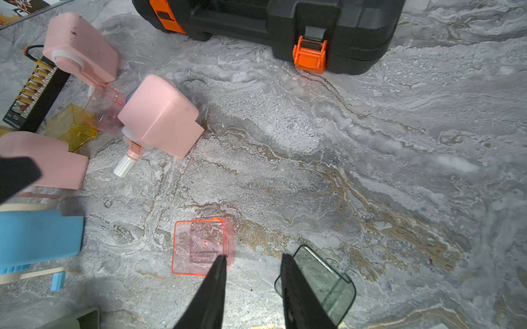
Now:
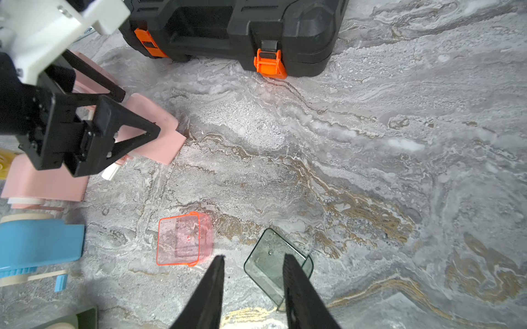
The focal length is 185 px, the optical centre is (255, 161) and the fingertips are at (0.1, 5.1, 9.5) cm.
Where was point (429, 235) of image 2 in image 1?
[478, 266]
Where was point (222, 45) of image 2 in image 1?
[255, 26]
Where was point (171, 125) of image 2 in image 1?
[191, 116]
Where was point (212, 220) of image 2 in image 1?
[233, 225]
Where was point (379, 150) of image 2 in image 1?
[427, 167]
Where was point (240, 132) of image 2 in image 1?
[267, 130]
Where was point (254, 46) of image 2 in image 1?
[296, 32]
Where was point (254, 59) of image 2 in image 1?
[293, 48]
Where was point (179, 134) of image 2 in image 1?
[198, 125]
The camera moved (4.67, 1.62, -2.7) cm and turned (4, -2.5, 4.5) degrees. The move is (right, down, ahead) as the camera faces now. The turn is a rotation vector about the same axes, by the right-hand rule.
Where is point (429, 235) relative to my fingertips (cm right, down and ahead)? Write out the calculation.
In image 1: (478, 266)
Lens distortion: small
With the camera's turn undone = (478, 266) rotated by (-4, 2.5, -4.5) degrees = (518, 270)
Parallax in x = 518 - 429 = 89 px
Pixels from centre = 518 - 255 = 263 px
Depth = (focal length · move right - pixels from centre · move ahead) / parallax = (185 · 4.67 - 263 · (-2.7)) / 89 = (863.95 - (-710.1)) / 89 = 1574.05 / 89 = 17.7 cm
Right of the camera ≈ 16.7 cm
Down from the camera ≈ 6.6 cm
Offset = (right, down, depth) - fingertips = (16.7, 6.6, 17.7) - (0.1, 5.1, 9.5) = (16.6, 1.5, 8.2) cm
Between the fingers? no
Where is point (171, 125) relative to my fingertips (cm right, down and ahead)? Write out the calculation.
In image 1: (191, 116)
Lens distortion: small
With the camera's turn undone = (191, 116) rotated by (-4, 2.5, -4.5) degrees = (198, 135)
Parallax in x = 198 - 171 = 27 px
Pixels from centre = 198 - 255 = -57 px
Depth = (focal length · move right - pixels from centre · move ahead) / parallax = (185 · 4.67 - (-57) · (-2.7)) / 27 = (863.95 - 153.9) / 27 = 710.05 / 27 = 26.3 cm
Right of the camera ≈ -12.0 cm
Down from the camera ≈ -4.7 cm
Offset = (right, down, depth) - fingertips = (-12.0, -4.7, 26.3) - (0.1, 5.1, 9.5) = (-12.1, -9.8, 16.8) cm
Between the fingers? no
